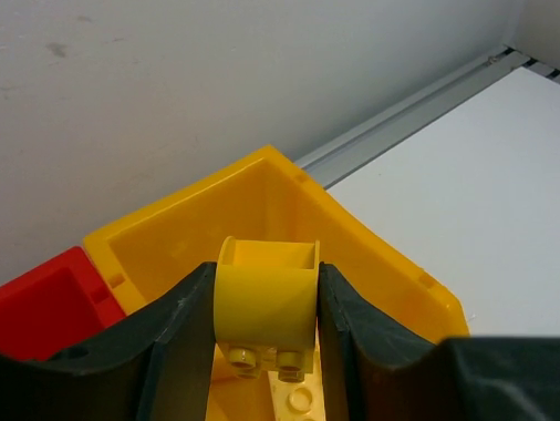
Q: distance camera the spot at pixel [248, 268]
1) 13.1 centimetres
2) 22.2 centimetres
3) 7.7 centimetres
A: 1
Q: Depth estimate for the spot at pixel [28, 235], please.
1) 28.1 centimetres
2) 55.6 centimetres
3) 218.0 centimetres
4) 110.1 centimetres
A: 1
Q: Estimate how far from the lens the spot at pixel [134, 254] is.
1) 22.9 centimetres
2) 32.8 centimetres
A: 1
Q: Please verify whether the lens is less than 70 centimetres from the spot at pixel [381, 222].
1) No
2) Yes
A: 2
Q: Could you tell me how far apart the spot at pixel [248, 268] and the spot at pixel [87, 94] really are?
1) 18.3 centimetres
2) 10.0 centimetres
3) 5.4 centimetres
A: 1
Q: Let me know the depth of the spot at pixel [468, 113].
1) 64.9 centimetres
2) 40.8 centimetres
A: 2
